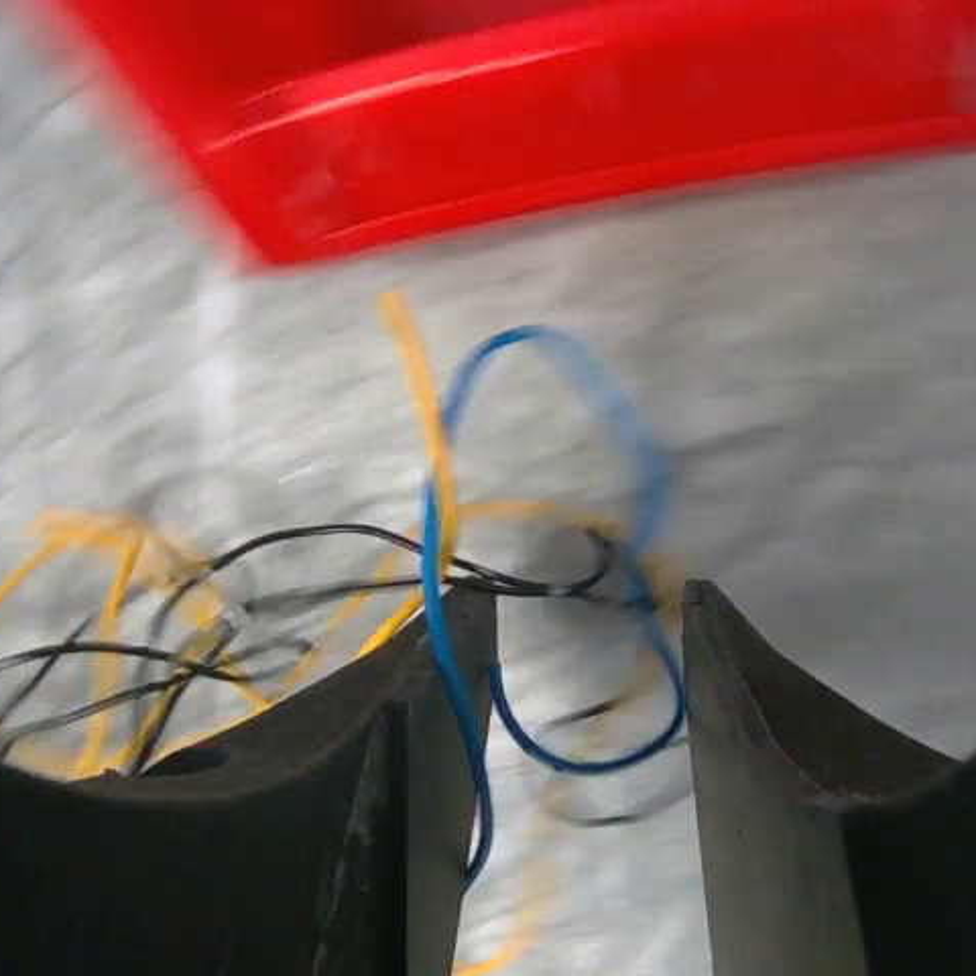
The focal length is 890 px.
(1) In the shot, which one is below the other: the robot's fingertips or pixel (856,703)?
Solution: pixel (856,703)
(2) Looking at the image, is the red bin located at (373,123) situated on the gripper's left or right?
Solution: left
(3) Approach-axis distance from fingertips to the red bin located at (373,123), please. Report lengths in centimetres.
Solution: 2.3 cm
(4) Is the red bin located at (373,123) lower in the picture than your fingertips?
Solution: no
